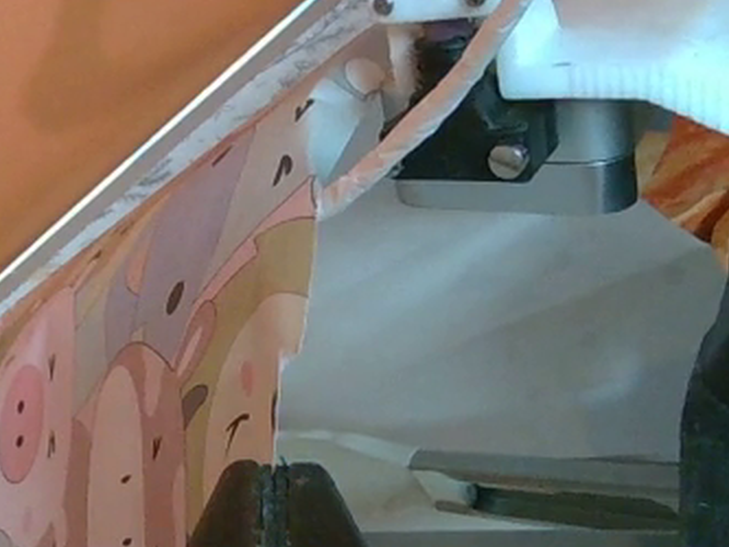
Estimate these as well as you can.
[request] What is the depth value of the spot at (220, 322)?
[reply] approximately 13.1cm
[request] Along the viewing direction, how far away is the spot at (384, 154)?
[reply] approximately 13.3cm
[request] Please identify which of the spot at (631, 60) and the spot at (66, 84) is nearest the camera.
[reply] the spot at (631, 60)
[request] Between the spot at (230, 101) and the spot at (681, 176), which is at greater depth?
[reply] the spot at (230, 101)
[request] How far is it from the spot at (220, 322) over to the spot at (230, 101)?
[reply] approximately 39.5cm
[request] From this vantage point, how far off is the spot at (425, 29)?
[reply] approximately 13.2cm
